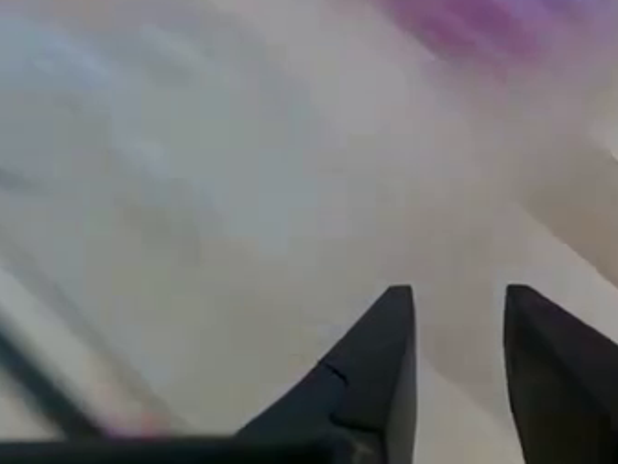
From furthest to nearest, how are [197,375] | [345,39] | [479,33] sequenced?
[197,375]
[345,39]
[479,33]

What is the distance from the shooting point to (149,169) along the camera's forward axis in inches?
14.38

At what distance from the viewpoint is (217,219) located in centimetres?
35.2

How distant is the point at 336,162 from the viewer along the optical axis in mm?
326

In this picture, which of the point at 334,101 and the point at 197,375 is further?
the point at 197,375

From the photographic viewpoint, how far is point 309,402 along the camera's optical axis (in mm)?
66

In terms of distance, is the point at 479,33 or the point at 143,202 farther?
the point at 143,202

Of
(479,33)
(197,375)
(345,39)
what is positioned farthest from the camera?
(197,375)

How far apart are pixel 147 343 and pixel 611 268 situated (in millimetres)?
264

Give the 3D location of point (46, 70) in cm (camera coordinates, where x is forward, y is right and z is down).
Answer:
(38.6, -15.7, -9.9)

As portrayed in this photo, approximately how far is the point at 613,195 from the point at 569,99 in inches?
2.07

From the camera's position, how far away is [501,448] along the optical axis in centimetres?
30.2

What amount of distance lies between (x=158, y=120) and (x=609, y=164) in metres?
0.25

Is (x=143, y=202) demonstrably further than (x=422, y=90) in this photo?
Yes

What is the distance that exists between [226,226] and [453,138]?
138 millimetres

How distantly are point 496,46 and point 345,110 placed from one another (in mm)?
86

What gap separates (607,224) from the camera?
0.28m

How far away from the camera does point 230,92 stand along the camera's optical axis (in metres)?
0.34

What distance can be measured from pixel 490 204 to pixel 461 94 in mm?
59

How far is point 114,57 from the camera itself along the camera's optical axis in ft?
1.21

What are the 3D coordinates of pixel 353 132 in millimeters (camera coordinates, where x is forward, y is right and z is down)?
(322, 25, -54)

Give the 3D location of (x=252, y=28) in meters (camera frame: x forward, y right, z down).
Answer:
(0.339, -0.031, -0.114)

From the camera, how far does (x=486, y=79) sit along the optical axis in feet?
0.97
